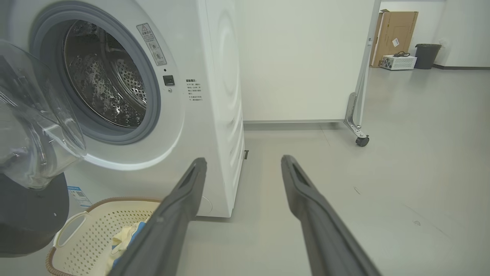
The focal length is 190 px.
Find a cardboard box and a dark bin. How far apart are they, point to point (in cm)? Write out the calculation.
Cardboard box: pixel (396, 34), depth: about 234.9 cm
Dark bin: pixel (427, 55), depth: about 238.9 cm
Offset in the image plane: about 51.7 cm
Depth offset = 238.9 - 234.9 = 4.0 cm
Straight-line distance = sqrt(offset in the image plane^2 + depth offset^2) = sqrt(51.7^2 + 4.0^2) = 51.9 cm
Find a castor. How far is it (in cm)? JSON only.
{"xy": [361, 140], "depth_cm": 96.4}
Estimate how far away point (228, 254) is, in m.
0.546
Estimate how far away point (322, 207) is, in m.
0.078
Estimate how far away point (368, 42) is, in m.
0.904
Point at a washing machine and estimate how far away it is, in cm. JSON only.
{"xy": [214, 115], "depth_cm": 43.6}
